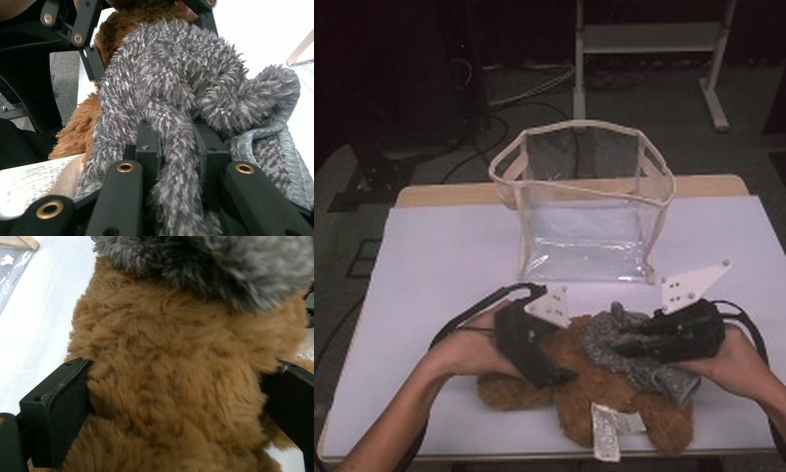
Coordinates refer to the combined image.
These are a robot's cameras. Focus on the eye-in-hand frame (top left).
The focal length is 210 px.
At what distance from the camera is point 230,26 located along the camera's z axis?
1.221ft

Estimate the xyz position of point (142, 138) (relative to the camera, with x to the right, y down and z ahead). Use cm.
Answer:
(-0.5, 0.8, 8.1)

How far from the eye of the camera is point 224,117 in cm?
9.2

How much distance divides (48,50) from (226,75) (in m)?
0.35

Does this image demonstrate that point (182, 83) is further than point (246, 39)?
No

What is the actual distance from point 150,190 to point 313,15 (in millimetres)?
443

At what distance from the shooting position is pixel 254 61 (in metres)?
0.31

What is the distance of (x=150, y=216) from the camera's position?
69 mm

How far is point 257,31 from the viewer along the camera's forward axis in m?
0.35

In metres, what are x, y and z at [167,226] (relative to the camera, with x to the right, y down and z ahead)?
(0.003, 0.033, 0.064)

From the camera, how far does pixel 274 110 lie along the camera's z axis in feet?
0.32

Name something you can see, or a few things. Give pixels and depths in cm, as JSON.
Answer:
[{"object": "grey fuzzy cloth", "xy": [188, 83], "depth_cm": 9.8}]

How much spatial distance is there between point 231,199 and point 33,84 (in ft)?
1.51

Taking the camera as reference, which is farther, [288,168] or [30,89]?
[30,89]

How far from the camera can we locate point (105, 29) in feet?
0.61

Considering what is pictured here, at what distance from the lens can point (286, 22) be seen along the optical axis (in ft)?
1.19

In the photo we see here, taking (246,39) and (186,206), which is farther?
(246,39)

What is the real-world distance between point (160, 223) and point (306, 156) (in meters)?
0.21
